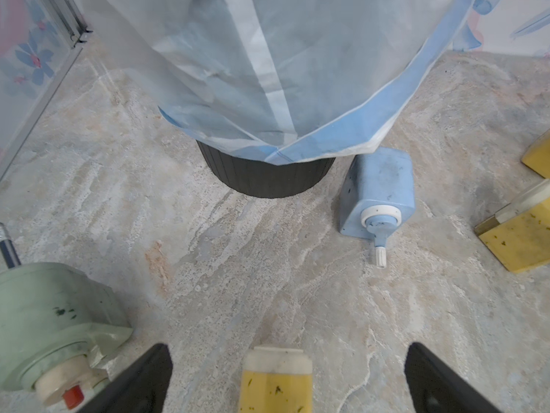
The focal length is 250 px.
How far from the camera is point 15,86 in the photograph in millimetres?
401

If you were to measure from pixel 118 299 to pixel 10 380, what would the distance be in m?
0.099

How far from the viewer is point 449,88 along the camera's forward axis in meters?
0.406

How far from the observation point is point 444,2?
0.347 feet

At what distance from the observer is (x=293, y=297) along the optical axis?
0.816 ft

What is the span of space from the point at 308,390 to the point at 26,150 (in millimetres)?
409

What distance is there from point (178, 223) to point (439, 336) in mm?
295

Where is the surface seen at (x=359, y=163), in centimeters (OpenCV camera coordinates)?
(8.2, -3.8, 23.4)

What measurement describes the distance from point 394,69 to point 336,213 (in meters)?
0.184

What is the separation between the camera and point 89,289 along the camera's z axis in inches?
8.02

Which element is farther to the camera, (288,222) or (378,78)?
(288,222)

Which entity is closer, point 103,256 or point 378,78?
point 378,78

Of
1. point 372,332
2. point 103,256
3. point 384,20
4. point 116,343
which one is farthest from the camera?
point 103,256

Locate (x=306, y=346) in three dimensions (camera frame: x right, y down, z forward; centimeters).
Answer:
(3.1, 12.3, 22.9)

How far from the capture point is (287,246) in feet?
0.897

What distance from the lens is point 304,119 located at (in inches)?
6.40

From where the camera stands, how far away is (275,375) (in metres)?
0.146

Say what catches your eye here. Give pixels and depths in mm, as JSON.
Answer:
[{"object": "yellow sharpener", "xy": [275, 388], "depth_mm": 143}, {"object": "blue sharpener", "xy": [381, 190], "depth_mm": 216}]
